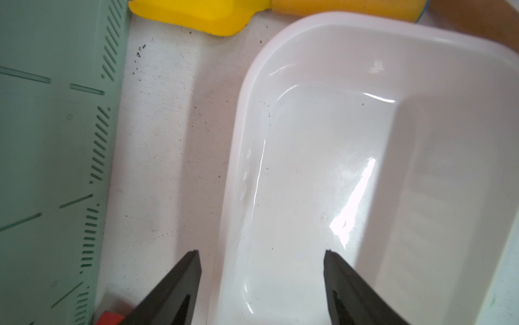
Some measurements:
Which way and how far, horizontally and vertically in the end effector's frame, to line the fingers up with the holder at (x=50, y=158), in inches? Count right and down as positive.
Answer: (-5.3, -1.4)
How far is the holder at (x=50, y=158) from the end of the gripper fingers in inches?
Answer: 5.8
